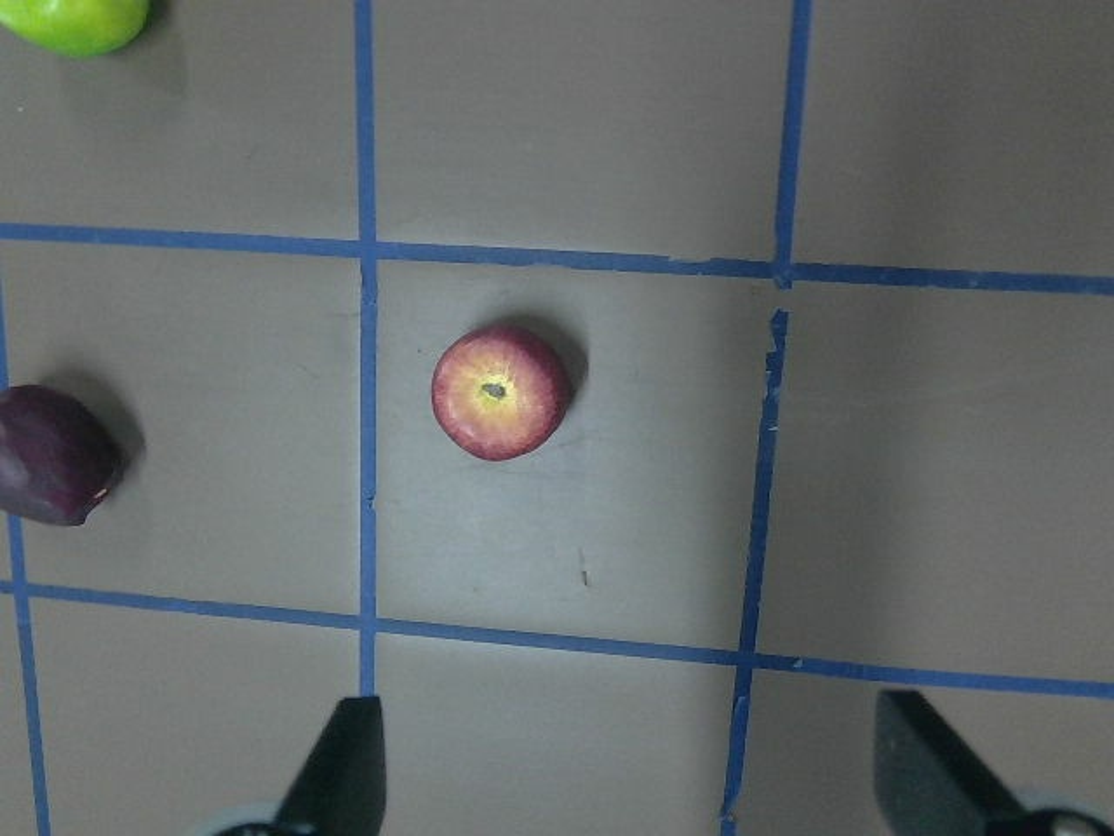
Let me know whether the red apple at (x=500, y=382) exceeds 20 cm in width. No.
